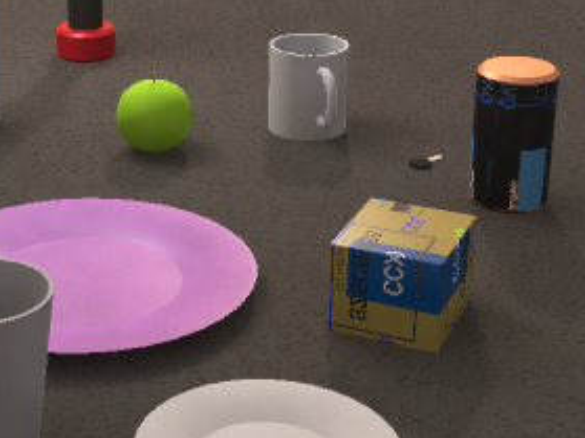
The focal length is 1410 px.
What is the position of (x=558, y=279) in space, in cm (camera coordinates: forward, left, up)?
(112.7, -20.1, -4.6)

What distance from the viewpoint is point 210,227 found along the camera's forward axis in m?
1.160

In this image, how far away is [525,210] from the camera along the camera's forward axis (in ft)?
4.057

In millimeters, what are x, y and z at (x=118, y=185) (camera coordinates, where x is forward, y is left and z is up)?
(1272, 157, 30)

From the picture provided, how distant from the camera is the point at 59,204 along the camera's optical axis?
3.916ft

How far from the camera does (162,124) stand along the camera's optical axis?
131.2cm

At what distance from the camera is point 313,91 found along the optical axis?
1.368m

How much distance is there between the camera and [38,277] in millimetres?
861

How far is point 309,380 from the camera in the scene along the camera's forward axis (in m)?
0.972

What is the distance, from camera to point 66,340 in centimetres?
98.2

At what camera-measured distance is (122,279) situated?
1.090 meters
